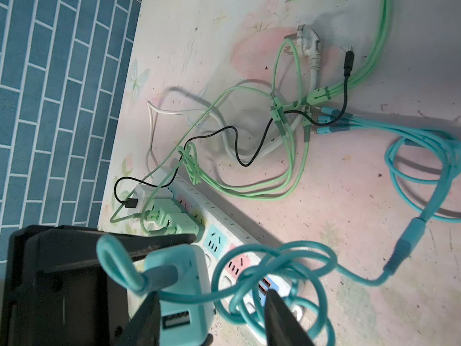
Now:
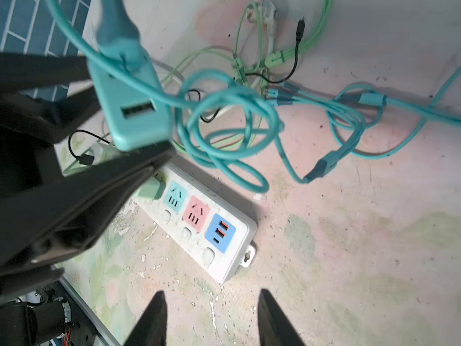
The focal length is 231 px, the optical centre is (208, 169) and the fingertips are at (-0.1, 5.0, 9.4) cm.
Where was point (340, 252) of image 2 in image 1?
[410, 333]
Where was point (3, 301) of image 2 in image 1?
out of view
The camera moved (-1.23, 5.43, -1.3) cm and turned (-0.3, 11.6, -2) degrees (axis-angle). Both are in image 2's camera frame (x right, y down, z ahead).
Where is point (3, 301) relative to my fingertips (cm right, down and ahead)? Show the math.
Same point in image 1: out of view, so can't triangulate
Depth ≈ 10.1 cm
Right of the camera ≈ -9.0 cm
Down from the camera ≈ 5.4 cm
Offset = (right, down, depth) - fingertips = (-9.0, 5.4, 10.1) - (-0.1, 5.0, 9.4) = (-8.9, 0.4, 0.7) cm
Is that point where the fingertips would close? no
